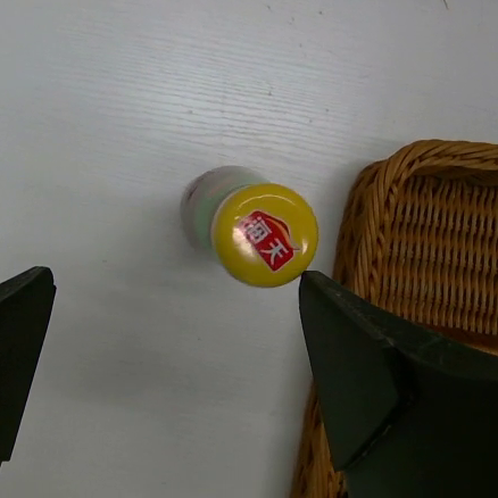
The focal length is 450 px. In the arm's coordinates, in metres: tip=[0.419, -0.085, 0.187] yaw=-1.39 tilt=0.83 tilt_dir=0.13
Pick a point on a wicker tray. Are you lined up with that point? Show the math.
Wicker tray: at (449, 242)
Where the gripper would land, going straight down: (169, 239)
Gap right in the image ~ 0.205 m
Gap up in the image ~ -0.002 m
Image right, in the arm's axes = (cos(yaw), sin(yaw)) = (cos(-1.39), sin(-1.39)) = (0.180, -0.984)
Image up, in the arm's axes = (-sin(yaw), cos(yaw)) = (0.984, 0.180)
Move = gap right * image right + gap up * image up = 0.205 * (0.180, -0.984) + (-0.002) * (0.984, 0.180) = (0.035, -0.202) m
New position = tip + move = (0.419, -0.085) + (0.035, -0.202) = (0.454, -0.287) m
Length of the move = sqrt(0.035**2 + (-0.202)**2) = 0.205 m
Lined up (within 0.02 m)? 0.205 >= 0.02, so no
